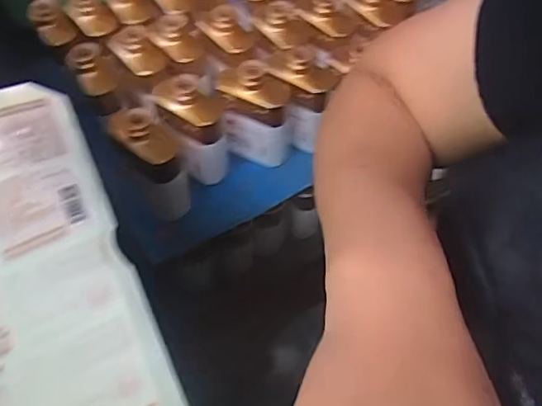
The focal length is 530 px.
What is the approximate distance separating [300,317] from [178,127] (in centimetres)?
37.9

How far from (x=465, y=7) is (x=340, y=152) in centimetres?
10.1

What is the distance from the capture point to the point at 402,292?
20.4 cm

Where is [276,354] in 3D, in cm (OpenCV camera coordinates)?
(0.5, 13.1, 46.0)

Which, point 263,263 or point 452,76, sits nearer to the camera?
point 452,76

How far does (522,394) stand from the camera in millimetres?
208

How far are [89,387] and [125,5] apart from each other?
0.68 metres

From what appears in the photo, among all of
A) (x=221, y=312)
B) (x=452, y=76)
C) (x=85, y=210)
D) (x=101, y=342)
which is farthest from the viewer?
(x=221, y=312)

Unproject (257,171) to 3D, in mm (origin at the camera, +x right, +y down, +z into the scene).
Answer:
(-22, -51, 850)

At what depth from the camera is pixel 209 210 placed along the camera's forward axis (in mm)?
806

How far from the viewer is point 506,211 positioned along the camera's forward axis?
0.737ft

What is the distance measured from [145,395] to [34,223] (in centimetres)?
16.8

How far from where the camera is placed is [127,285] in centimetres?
37.5

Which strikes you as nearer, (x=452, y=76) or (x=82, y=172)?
(x=452, y=76)

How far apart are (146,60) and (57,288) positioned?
49.6 centimetres

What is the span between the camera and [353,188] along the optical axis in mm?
257

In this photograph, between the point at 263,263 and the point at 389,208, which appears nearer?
the point at 389,208

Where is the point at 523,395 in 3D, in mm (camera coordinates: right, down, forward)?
(98, 75, 208)

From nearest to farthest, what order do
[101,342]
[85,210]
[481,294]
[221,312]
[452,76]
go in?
[481,294] < [452,76] < [101,342] < [85,210] < [221,312]

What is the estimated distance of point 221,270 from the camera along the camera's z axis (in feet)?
2.90

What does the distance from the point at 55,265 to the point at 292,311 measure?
56.5 centimetres

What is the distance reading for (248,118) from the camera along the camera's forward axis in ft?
2.61

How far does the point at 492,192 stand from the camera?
23.0cm
